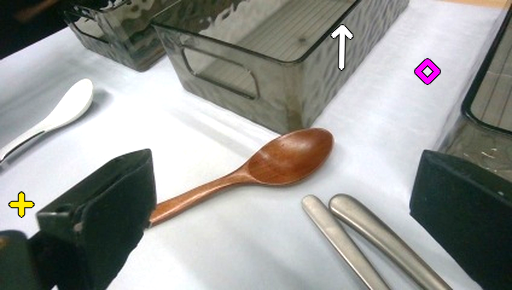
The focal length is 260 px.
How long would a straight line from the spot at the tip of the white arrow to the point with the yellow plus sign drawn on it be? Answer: ~11.7 in
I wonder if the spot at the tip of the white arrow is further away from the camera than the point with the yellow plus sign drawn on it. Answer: no
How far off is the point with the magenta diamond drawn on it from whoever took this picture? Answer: ~9.6 in
